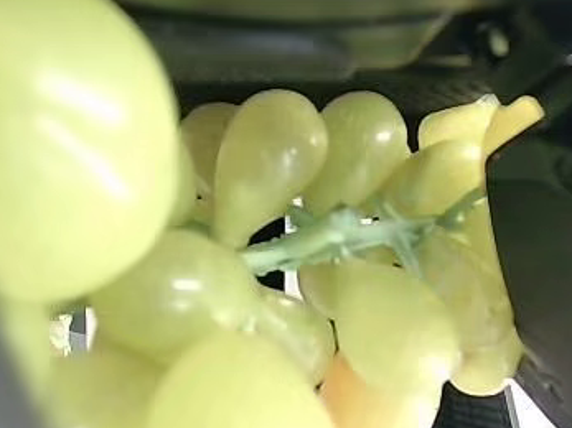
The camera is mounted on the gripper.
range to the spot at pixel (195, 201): 9.7 cm
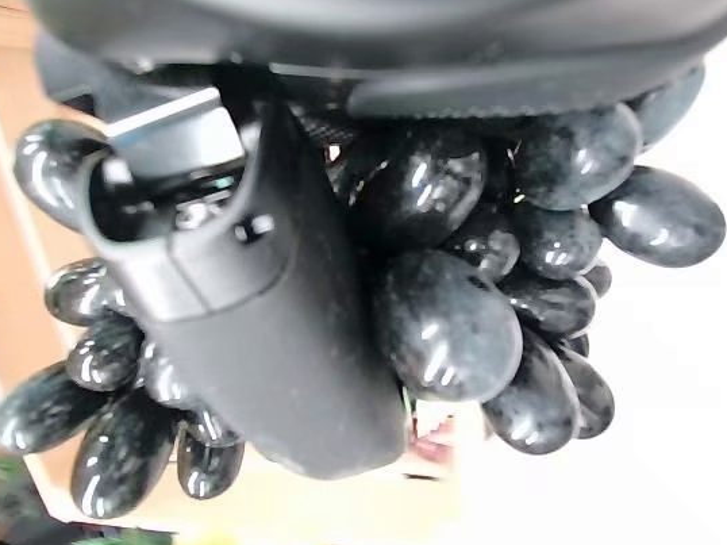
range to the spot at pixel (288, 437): 7.4 cm
